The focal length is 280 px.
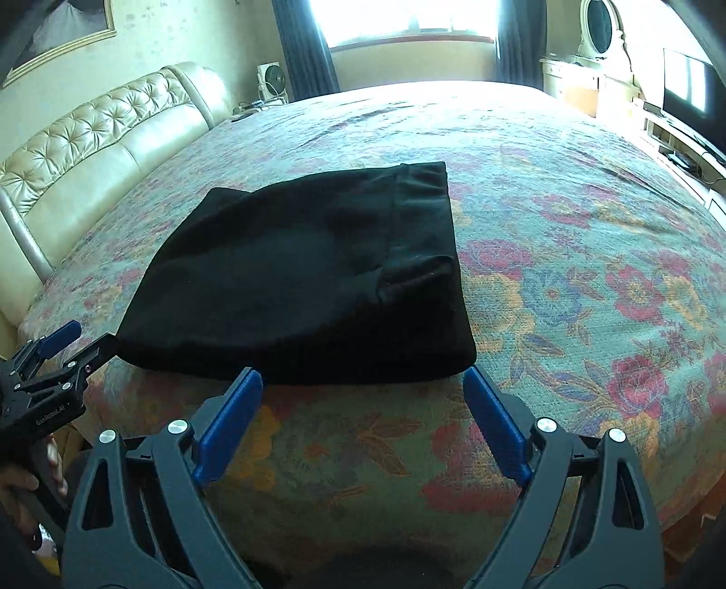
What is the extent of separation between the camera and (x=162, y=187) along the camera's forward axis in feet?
2.23

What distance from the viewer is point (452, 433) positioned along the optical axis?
0.14m

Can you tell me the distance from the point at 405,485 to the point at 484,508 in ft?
0.15

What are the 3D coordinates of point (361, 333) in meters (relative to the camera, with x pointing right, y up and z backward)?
(-0.001, -0.023, -0.158)

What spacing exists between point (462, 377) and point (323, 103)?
129.1 centimetres

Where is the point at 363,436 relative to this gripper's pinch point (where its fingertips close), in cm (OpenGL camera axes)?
(-0.1, -4.5, -1.5)

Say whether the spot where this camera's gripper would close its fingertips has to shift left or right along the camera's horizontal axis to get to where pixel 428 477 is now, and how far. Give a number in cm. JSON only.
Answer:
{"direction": "right", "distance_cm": 3.3}

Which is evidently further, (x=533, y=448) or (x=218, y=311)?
(x=218, y=311)

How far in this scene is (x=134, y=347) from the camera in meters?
0.18

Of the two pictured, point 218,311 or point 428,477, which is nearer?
point 428,477

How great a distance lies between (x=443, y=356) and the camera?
15.3cm

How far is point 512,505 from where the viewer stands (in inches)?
3.86

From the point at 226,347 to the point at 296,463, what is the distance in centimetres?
8.8

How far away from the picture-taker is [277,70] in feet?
6.61

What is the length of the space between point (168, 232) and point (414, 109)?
0.69 meters

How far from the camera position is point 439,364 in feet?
0.51

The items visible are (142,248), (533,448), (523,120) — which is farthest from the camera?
(523,120)

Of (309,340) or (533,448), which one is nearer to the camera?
(533,448)

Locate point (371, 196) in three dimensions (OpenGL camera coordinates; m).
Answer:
(0.007, 0.090, -0.250)

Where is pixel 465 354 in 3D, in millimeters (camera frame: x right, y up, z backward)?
(59, -36, -152)

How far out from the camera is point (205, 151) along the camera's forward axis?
870 millimetres

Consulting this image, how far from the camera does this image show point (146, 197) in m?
0.67

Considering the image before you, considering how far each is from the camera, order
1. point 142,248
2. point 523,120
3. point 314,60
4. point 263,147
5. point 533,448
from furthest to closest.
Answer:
point 314,60
point 263,147
point 523,120
point 142,248
point 533,448

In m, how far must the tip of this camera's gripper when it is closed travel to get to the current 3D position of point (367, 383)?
0.04

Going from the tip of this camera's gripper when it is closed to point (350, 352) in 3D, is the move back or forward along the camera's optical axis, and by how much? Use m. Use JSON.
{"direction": "forward", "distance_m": 0.031}

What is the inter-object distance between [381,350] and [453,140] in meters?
0.44

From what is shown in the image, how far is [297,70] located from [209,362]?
319.3 cm
